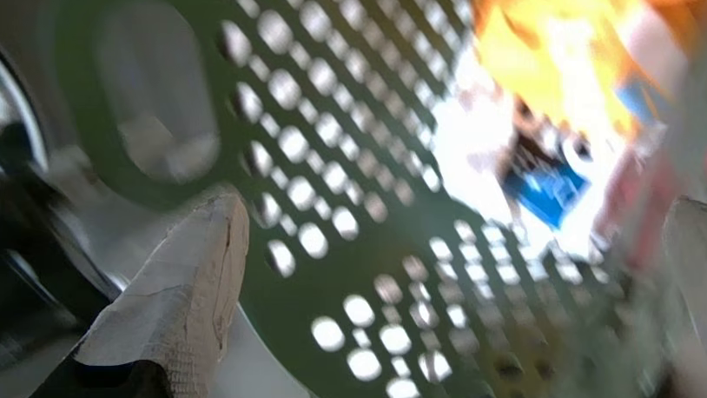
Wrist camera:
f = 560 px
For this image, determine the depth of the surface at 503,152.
Its depth is about 403 millimeters.

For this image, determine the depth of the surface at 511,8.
Its depth is about 344 millimeters.

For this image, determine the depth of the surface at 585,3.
Its depth is about 308 millimeters.

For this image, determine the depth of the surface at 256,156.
Its depth is about 351 millimeters.

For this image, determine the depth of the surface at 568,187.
Its depth is about 379 millimeters.

